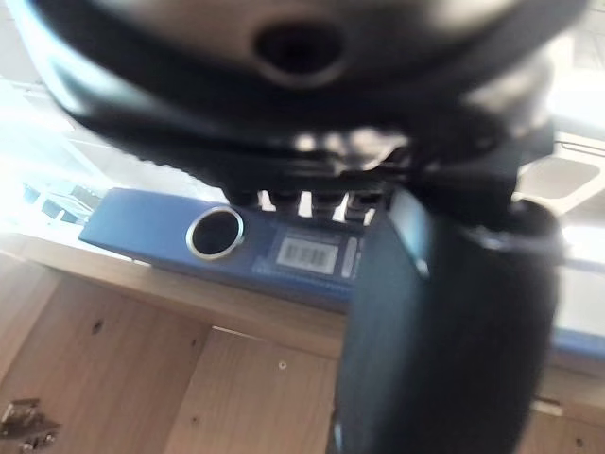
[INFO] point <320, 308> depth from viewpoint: 0.109 meters
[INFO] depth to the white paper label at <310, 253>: 0.104 meters
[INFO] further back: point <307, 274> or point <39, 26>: Point <307, 274>
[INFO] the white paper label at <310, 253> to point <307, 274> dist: 0.008 meters
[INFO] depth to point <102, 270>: 0.143 meters
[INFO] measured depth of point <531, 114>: 0.047 meters
